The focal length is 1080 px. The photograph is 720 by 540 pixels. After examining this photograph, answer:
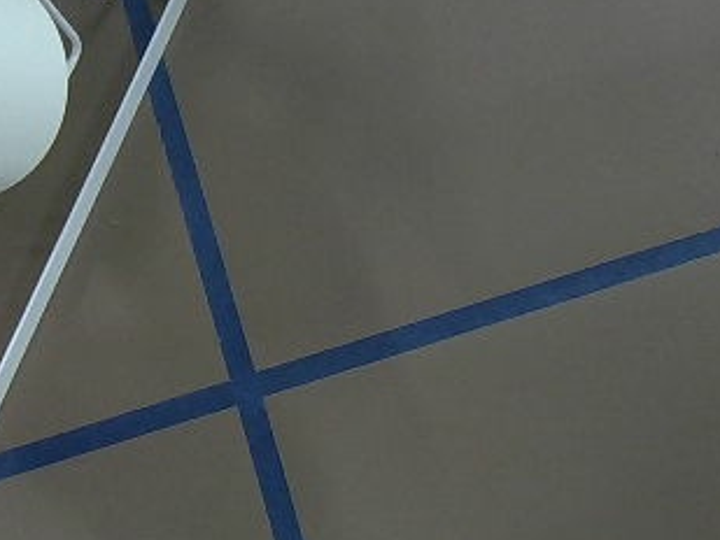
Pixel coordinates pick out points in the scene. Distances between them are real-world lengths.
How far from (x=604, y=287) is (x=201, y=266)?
15.5 centimetres

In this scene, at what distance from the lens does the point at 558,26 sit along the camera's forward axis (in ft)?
1.45

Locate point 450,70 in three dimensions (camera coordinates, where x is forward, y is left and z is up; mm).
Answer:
(438, -37, 81)

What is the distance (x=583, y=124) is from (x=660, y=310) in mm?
81

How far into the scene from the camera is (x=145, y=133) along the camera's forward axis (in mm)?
434

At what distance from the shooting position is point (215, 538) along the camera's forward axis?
0.39 meters

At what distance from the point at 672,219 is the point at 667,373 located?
61 mm

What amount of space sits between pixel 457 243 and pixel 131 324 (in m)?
0.13

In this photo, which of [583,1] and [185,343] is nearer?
[185,343]

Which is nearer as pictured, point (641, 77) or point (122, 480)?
point (122, 480)

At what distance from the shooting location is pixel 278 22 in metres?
0.45

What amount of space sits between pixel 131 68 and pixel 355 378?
155mm

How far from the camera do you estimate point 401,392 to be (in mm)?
406

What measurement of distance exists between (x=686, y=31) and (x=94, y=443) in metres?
0.28

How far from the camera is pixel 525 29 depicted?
442 millimetres

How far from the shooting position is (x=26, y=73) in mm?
325

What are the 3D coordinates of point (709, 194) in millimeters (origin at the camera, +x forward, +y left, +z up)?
(423, -138, 30)

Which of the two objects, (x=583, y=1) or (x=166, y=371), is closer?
(x=166, y=371)

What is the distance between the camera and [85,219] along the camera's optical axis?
42.5cm

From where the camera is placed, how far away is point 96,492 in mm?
400

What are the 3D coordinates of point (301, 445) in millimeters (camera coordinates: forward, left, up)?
(402, 21, -65)
